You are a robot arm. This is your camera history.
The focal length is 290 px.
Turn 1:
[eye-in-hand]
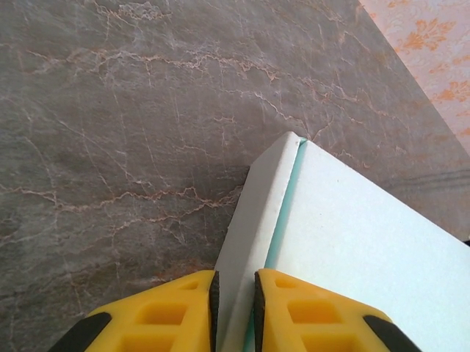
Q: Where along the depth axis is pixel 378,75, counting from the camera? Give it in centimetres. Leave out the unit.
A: 32.3
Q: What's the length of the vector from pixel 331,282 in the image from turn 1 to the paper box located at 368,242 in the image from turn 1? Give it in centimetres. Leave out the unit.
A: 3.0
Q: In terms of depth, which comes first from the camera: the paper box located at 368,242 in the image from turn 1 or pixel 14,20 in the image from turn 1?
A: pixel 14,20 in the image from turn 1
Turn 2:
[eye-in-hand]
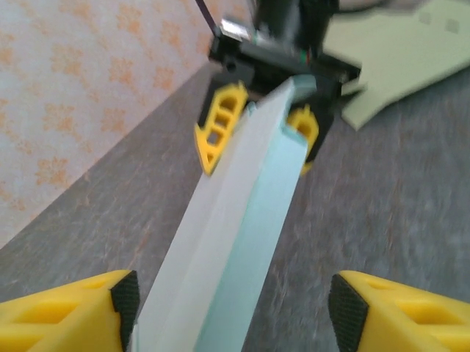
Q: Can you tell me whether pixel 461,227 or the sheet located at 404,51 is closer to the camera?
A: pixel 461,227
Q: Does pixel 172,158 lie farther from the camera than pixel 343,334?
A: yep
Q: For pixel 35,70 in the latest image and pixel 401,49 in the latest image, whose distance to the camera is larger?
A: pixel 35,70 in the latest image
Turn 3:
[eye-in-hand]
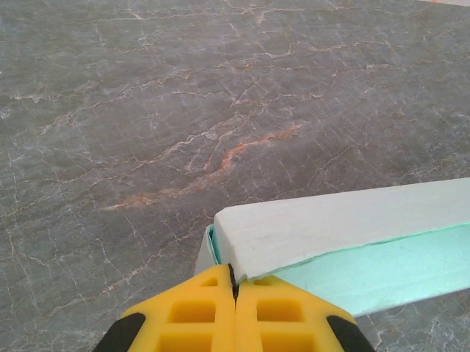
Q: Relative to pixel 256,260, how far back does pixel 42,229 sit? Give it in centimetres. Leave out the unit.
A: 10.5
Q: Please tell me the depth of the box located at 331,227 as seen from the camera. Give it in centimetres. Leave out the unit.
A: 9.8
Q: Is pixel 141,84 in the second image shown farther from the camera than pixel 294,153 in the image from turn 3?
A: yep
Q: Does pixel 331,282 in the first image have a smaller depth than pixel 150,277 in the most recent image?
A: yep
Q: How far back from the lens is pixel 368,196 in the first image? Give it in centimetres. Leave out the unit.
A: 13.5
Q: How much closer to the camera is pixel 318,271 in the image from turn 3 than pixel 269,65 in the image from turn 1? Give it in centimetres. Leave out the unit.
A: 8.7
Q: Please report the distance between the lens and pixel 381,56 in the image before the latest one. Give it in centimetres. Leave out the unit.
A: 38.5
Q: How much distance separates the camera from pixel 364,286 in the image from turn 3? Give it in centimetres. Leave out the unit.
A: 10.1
